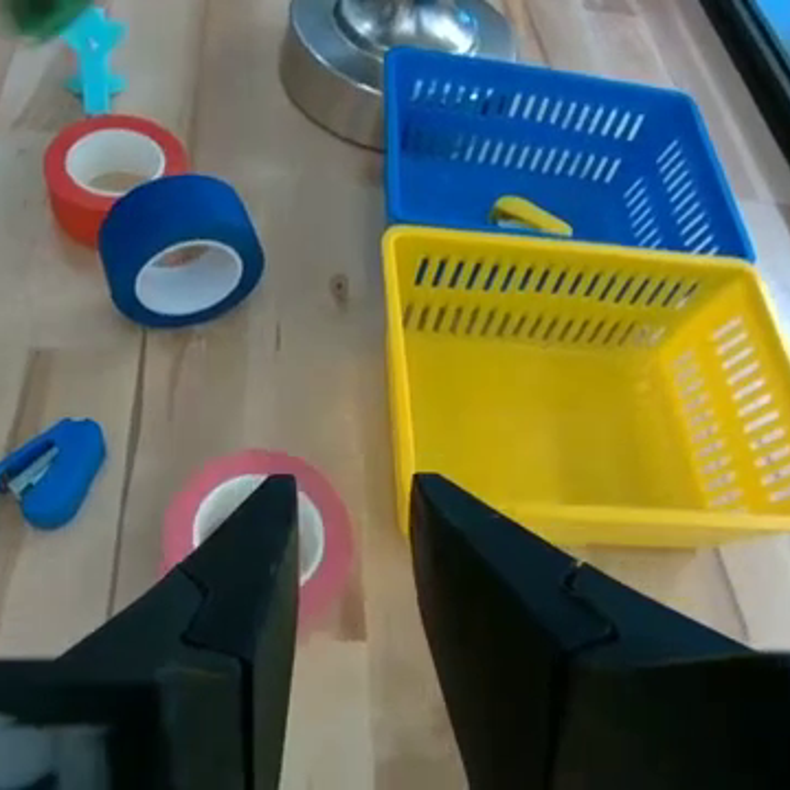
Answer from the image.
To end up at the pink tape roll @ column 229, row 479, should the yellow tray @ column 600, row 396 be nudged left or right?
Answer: Left.
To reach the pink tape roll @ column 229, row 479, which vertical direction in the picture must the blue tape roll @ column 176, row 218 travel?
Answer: Down.
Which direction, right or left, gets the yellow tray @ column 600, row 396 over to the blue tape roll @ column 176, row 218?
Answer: Left.
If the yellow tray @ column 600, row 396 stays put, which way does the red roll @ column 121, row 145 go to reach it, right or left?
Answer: Right.
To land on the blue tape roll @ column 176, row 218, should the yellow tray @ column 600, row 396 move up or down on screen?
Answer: Up.
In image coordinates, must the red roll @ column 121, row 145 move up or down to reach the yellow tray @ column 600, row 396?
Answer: Down.
